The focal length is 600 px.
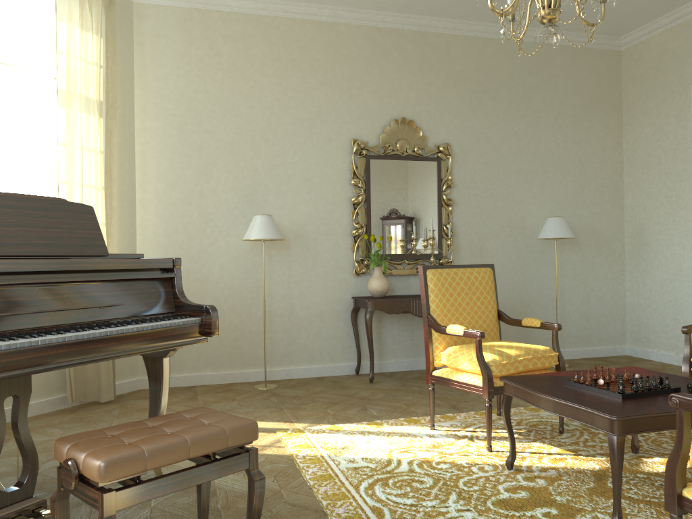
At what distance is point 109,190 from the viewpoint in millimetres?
4954

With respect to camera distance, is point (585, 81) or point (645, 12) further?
point (585, 81)

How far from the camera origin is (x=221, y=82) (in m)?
5.62

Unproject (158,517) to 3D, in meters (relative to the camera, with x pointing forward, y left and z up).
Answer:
(2.65, 0.83, -1.14)

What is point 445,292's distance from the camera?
3994 mm

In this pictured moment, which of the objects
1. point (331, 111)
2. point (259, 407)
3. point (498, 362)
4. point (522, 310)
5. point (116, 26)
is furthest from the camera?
point (522, 310)

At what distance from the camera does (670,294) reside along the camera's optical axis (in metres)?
6.26

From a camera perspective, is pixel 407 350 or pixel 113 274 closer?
pixel 113 274

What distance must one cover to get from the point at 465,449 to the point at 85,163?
3.56 metres

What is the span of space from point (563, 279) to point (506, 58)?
2.49 m

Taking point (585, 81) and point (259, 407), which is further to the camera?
point (585, 81)

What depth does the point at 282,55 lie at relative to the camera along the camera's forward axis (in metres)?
5.78

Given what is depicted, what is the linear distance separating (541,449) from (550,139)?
4106 millimetres

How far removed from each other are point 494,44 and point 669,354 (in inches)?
148

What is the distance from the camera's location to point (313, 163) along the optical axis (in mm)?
5862

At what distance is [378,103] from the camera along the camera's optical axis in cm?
605

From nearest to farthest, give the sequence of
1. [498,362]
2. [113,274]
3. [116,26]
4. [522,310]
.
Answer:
[113,274] → [498,362] → [116,26] → [522,310]

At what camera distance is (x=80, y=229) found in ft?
9.08

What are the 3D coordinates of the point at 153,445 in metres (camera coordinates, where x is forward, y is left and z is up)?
(1.87, 0.60, -0.58)

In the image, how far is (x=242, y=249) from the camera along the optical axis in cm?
566

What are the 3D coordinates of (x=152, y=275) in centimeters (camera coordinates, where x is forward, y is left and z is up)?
(298, 96, -8)

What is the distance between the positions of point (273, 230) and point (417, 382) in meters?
1.91

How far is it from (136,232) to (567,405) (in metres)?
4.07
